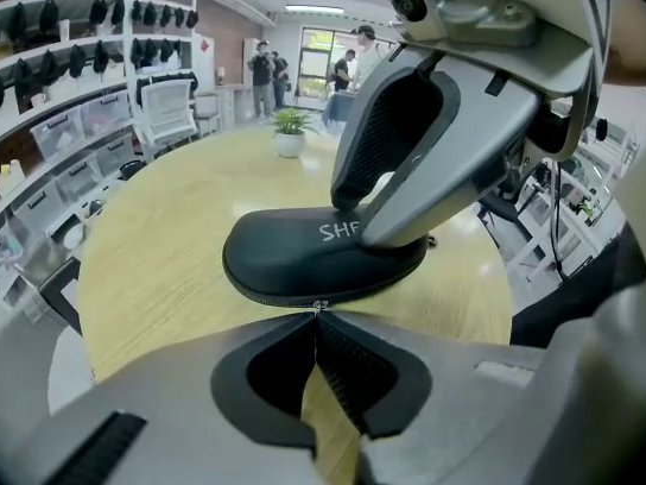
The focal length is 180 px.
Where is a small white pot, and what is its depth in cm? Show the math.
Pixel: (289, 145)
Edge pixels: (274, 145), (304, 145)
Apparent size = 304 - 274 = 30 px
True size ≈ 5.4 cm
Distance = focal length × true size / apparent size = 180 × 5.4 / 30 = 32.4 cm
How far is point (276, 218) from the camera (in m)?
0.12
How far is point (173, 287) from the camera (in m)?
0.12
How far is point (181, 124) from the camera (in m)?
1.41
